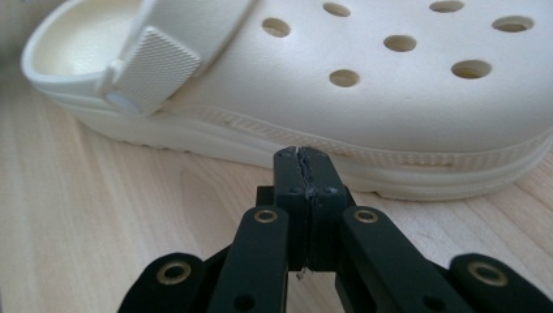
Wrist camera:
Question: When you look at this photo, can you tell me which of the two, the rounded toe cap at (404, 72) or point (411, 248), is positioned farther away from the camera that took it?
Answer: the rounded toe cap at (404, 72)

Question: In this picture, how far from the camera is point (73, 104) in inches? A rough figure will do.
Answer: about 6 inches

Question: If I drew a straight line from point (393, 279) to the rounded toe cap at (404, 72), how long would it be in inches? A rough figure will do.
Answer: about 3 inches

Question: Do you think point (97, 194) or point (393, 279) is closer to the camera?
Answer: point (393, 279)

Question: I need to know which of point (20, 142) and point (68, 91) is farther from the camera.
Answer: point (20, 142)

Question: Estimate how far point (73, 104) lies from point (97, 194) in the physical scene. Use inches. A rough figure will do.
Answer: about 2 inches

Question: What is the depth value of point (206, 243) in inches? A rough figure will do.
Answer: about 6 inches

